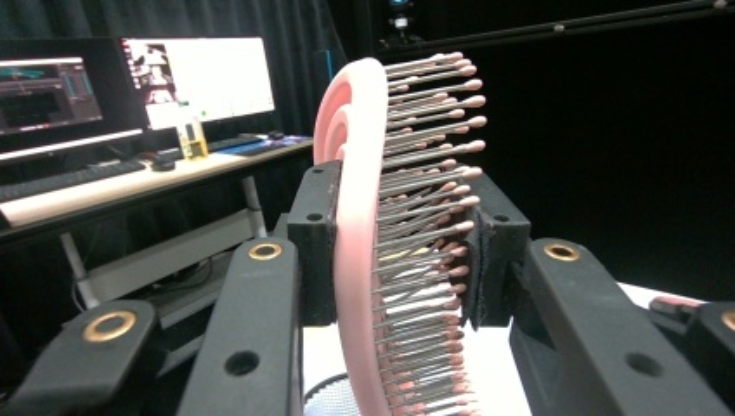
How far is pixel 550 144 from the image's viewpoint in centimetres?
116.5

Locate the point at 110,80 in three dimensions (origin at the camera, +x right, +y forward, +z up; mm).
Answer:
(-933, 1352, 463)

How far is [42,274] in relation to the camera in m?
1.376

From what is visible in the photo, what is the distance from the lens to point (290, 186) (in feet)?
8.353

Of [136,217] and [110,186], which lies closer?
[110,186]

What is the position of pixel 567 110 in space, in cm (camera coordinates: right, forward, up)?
(59.1, 110.4, 28.9)

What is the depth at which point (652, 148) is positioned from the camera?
98.7 cm

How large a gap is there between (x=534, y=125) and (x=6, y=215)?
148.2 cm

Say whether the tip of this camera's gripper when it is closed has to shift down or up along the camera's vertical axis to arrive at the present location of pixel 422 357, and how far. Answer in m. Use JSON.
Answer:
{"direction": "down", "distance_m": 0.037}

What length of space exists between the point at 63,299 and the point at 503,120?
68.93 inches

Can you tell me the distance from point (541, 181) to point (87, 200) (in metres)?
1.332

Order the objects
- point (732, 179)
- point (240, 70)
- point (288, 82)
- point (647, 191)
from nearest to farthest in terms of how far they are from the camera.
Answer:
point (732, 179) < point (647, 191) < point (240, 70) < point (288, 82)

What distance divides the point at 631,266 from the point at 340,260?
4.285 feet

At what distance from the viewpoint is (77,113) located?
1.299m

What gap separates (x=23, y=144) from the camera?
121.4cm

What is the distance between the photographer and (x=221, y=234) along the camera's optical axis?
1.812m

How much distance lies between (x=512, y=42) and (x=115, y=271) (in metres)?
1.671

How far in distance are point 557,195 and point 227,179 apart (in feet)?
3.414

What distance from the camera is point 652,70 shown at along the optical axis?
3.081ft

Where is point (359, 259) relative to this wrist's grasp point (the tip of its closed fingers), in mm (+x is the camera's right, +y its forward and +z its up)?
(-12, -30, -9)

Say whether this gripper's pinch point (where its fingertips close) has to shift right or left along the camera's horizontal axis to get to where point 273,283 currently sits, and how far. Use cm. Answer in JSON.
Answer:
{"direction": "left", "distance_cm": 2.7}

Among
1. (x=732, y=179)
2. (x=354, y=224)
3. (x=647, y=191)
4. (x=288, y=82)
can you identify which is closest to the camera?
(x=354, y=224)

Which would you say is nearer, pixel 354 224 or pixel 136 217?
pixel 354 224

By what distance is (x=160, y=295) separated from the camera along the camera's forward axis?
1.905 meters

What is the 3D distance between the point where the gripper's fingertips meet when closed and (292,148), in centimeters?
132.6

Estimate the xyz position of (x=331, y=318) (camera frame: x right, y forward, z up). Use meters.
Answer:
(-0.008, 0.087, -0.025)
